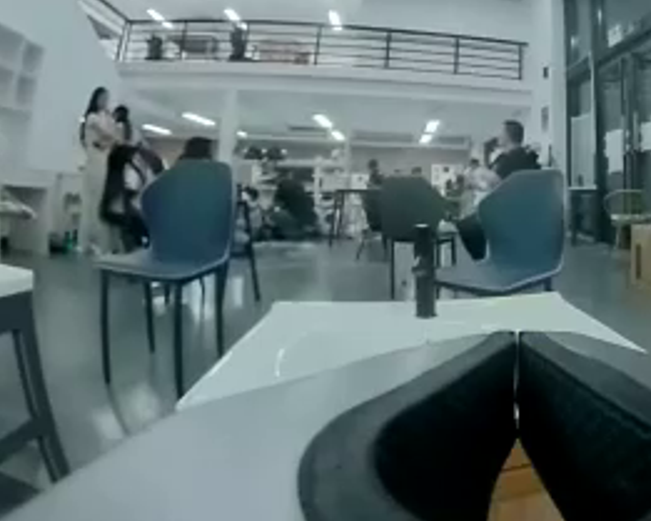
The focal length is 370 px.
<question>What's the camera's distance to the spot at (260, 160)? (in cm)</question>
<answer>589.2 centimeters.</answer>
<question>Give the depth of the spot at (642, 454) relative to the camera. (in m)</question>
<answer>0.058 meters.</answer>
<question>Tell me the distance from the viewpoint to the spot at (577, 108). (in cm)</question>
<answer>421.6 centimeters.</answer>
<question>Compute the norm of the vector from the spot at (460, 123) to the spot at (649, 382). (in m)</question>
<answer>6.410 meters.</answer>
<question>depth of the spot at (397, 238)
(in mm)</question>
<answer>2348 millimeters.</answer>
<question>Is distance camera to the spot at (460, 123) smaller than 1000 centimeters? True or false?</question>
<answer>True.</answer>
